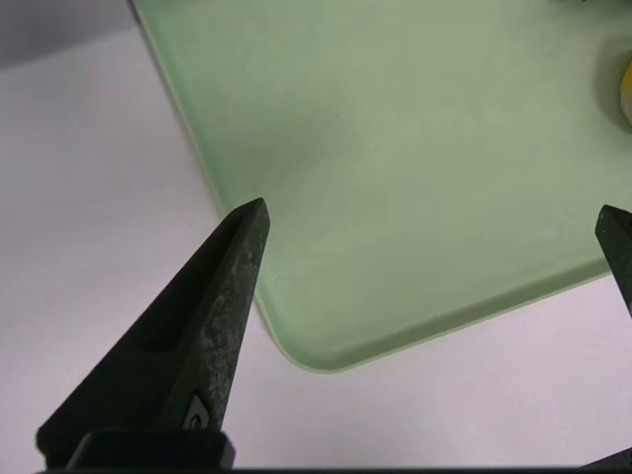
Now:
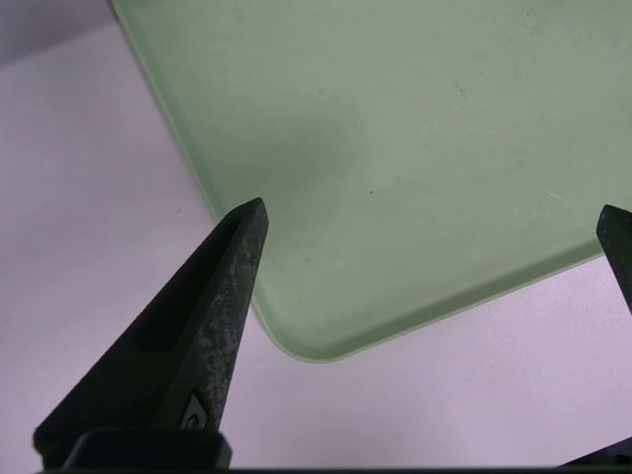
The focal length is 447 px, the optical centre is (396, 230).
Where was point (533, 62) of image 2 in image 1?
[546, 87]
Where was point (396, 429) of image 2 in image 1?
[394, 437]
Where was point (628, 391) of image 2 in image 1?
[619, 406]
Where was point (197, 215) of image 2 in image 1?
[208, 220]
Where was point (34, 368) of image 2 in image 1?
[34, 367]
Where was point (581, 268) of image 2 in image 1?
[581, 287]
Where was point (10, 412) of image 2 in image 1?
[7, 410]
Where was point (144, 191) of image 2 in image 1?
[156, 194]
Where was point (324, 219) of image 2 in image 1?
[335, 230]
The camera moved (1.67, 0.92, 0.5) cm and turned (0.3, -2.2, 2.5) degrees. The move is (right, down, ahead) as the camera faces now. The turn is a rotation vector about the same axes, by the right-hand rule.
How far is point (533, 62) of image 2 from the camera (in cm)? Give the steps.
Match in image 1: (546, 87)
Lens distortion: small
Corrected for the turn = (546, 87) rotated by (-0.3, 2.2, -2.5) degrees = (559, 81)
Shift in x = 559 - 533 = 26 px
Pixels from centre = 559 - 396 = 163 px
Depth = (focal length · move right - pixels from centre · move ahead) / shift = (447 · 1.67 - 163 · 0.5) / 26 = (746.49 - 81.5) / 26 = 664.99 / 26 = 25.6 cm
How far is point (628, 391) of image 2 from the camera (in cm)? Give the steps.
Match in image 1: (619, 406)
Lens distortion: small
Corrected for the turn = (619, 406) rotated by (-0.3, 2.2, -2.5) degrees = (649, 402)
Shift in x = 649 - 628 = 21 px
Pixels from centre = 649 - 396 = 253 px
Depth = (focal length · move right - pixels from centre · move ahead) / shift = (447 · 1.67 - 253 · 0.5) / 21 = (746.49 - 126.5) / 21 = 619.99 / 21 = 29.5 cm
